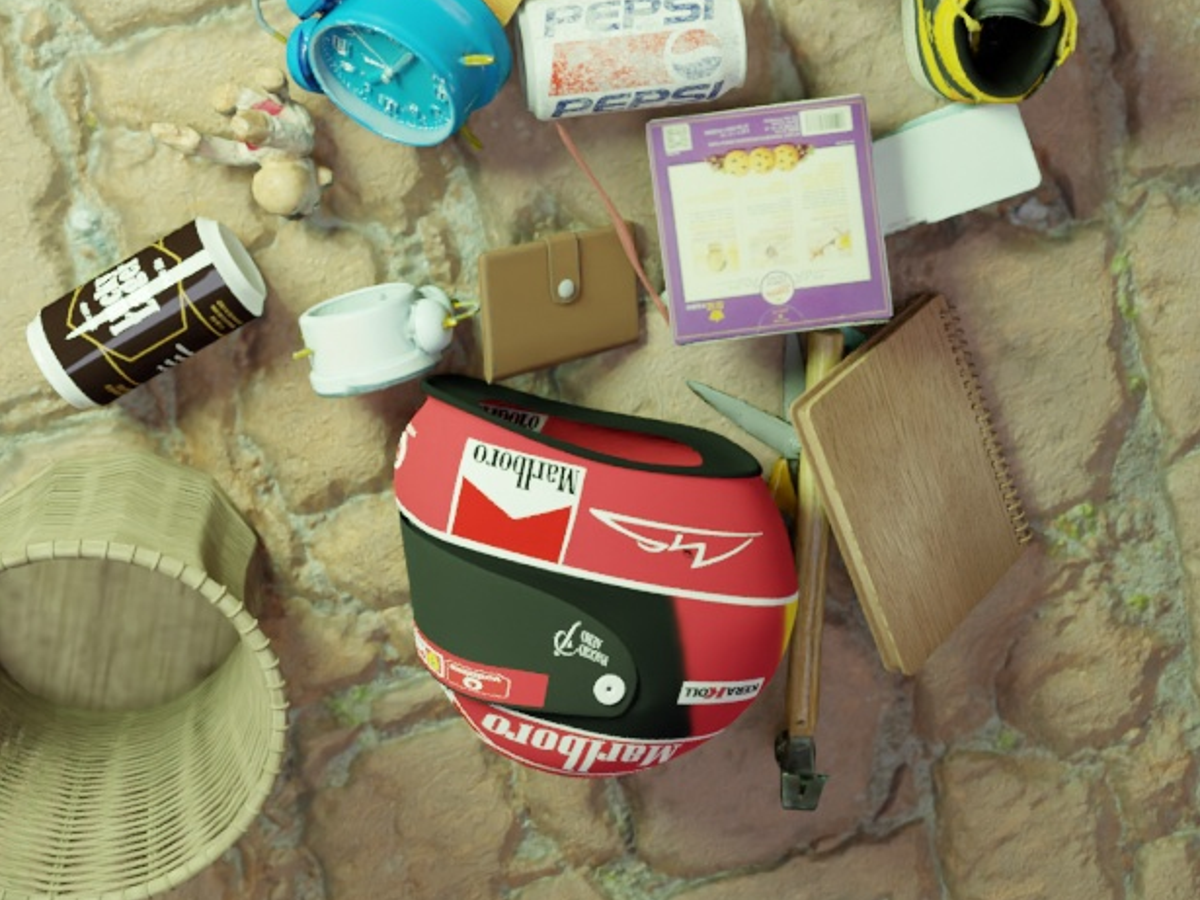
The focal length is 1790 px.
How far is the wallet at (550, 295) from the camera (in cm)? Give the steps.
Edges: (476, 319), (636, 277)
Real span ≈ 10.7 cm
Apparent span = √((636 − 476)² + (319 − 277)²) = 165 px
Distance = focal length × real span ÷ apparent span = 1790 × 10.7 ÷ 165 = 116.1 cm
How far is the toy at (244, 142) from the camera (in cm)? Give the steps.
Edges: (225, 85), (296, 219)
Real span ≈ 9.3 cm
Apparent span = √((296 − 225)² + (219 − 85)²) = 152 px
Distance = focal length × real span ÷ apparent span = 1790 × 9.3 ÷ 152 = 109.5 cm
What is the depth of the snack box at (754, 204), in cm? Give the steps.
Edges: (753, 107), (781, 334)
Real span ≈ 14.7 cm
Apparent span = √((781 − 753)² + (334 − 107)²) = 229 px
Distance = focal length × real span ÷ apparent span = 1790 × 14.7 ÷ 229 = 114.9 cm
